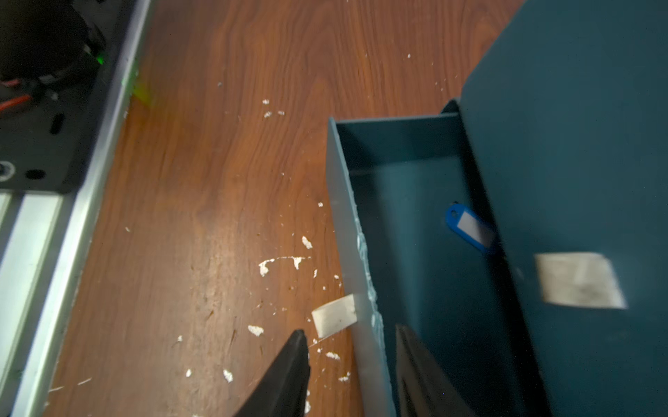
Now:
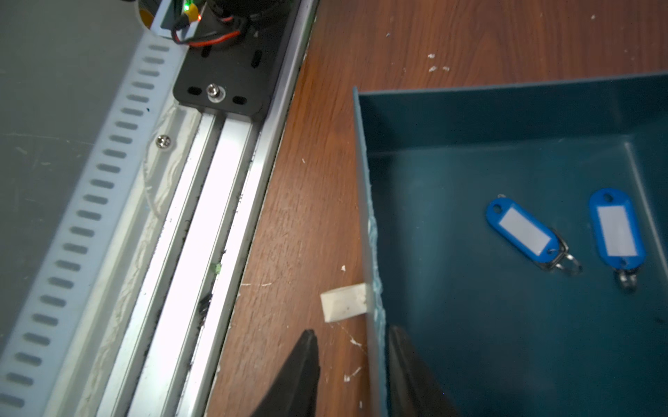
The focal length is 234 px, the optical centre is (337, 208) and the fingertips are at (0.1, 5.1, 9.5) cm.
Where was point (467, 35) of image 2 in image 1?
[300, 79]
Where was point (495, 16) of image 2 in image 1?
[325, 59]
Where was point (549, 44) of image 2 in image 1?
[374, 82]
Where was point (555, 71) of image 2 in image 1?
[381, 107]
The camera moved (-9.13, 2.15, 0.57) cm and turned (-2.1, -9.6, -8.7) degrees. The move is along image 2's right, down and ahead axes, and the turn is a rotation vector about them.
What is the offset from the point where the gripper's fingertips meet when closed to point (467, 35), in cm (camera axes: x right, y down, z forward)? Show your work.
Same point in image 1: (300, 79)
Lens distortion: small
Corrected for the turn = (300, 79) rotated by (2.1, 9.6, 8.7) degrees = (360, 67)
Disparity in x = 360 − 467 = -107 px
Pixels from centre = 360 − 337 = 23 px
Depth = (focal length × move right − pixels from centre × move ahead) / disparity = (234 × (-9.13) − 23 × 0.57) / (-107) = (-2136.42 − 13.11) / (-107) = -2149.53 / (-107) = 20.1 cm
Right of the camera ≈ 11.2 cm
Down from the camera ≈ -13.9 cm
Offset = (right, down, depth) − fingertips = (11.2, -13.9, 20.1) − (0.1, 5.1, 9.5) = (11.1, -19.0, 10.6) cm
If I closed now, would that point be between the fingertips? no
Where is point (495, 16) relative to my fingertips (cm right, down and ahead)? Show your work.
Same point in image 1: (325, 59)
Lens distortion: small
Corrected for the turn = (325, 59) rotated by (2.1, 9.6, 8.7) degrees = (389, 47)
Disparity in x = 389 − 495 = -106 px
Pixels from centre = 389 − 337 = 52 px
Depth = (focal length × move right − pixels from centre × move ahead) / disparity = (234 × (-9.13) − 52 × 0.57) / (-106) = (-2136.42 − 29.64) / (-106) = -2166.06 / (-106) = 20.4 cm
Right of the camera ≈ 13.8 cm
Down from the camera ≈ -15.7 cm
Offset = (right, down, depth) − fingertips = (13.8, -15.7, 20.4) − (0.1, 5.1, 9.5) = (13.7, -20.8, 10.9) cm
If I closed now, would that point be between the fingertips? no
